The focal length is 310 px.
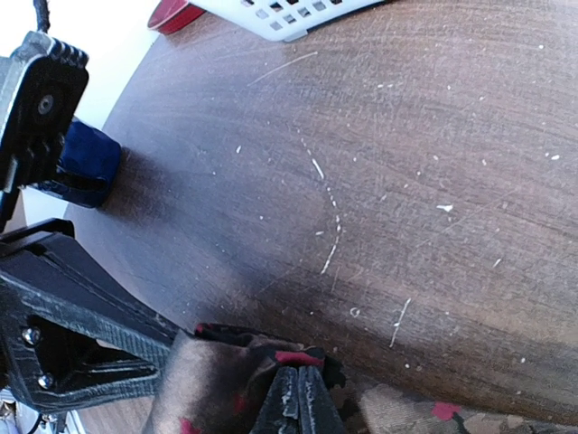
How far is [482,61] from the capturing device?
10.8 cm

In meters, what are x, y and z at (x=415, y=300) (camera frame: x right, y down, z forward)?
(0.042, 0.030, 0.098)

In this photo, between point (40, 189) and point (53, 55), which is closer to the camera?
point (53, 55)

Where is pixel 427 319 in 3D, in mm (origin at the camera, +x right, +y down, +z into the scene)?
(45, 35, 93)

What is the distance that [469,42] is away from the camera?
0.12 metres

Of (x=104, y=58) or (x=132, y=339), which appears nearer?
(x=132, y=339)

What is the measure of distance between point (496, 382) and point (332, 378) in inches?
2.23

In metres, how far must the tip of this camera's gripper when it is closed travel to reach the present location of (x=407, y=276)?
0.05

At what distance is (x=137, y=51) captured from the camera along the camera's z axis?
0.41 metres

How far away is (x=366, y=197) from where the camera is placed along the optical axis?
0.12 meters

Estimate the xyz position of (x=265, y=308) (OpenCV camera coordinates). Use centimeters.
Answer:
(-1.2, 4.1, 13.1)

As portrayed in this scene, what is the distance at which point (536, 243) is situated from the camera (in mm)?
80

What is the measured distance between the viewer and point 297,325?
0.12 m

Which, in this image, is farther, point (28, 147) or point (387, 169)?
point (387, 169)

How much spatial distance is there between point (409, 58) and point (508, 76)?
50mm

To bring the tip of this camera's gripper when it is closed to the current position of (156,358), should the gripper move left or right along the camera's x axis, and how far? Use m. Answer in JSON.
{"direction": "left", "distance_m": 0.046}

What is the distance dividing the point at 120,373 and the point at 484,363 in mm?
127

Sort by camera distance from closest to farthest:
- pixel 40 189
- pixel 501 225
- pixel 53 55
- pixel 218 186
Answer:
pixel 53 55 < pixel 501 225 < pixel 218 186 < pixel 40 189

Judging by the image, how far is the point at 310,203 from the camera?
0.448 feet

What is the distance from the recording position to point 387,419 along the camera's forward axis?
0.269 ft

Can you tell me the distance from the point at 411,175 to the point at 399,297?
0.05 meters

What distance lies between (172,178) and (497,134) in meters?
0.20

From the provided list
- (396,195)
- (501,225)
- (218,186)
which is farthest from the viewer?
(218,186)

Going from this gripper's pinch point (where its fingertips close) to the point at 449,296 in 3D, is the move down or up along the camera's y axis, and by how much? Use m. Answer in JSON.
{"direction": "up", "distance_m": 0.028}

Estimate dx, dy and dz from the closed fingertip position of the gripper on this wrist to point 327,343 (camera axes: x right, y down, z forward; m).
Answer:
(0.011, -0.006, 0.018)

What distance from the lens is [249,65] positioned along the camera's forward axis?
8.20 inches

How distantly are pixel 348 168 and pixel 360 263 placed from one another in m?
0.04
